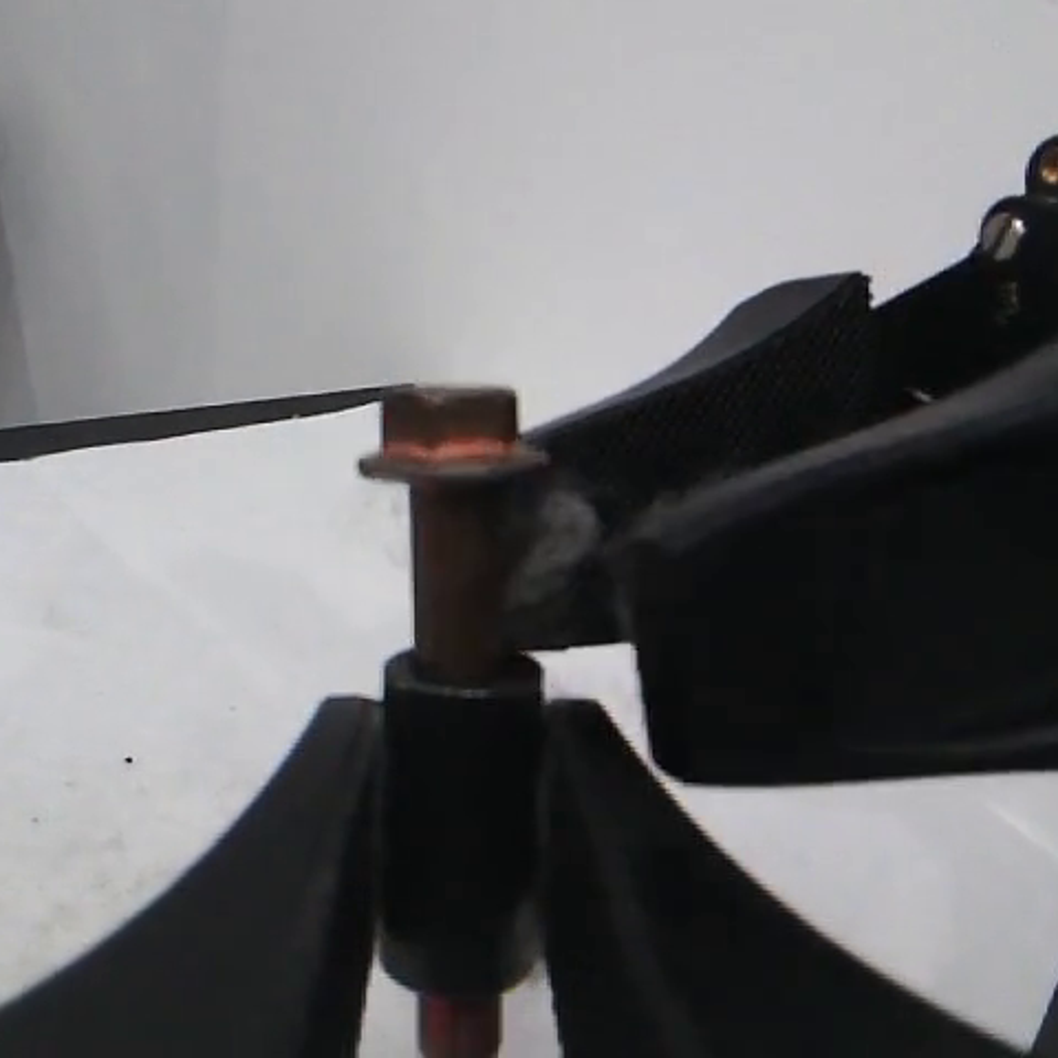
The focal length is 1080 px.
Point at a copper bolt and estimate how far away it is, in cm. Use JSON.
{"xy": [450, 519], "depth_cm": 10.8}
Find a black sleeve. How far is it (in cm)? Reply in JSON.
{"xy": [459, 816], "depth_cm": 10.5}
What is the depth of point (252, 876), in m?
0.080
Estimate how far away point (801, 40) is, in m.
0.701
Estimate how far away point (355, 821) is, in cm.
9.2
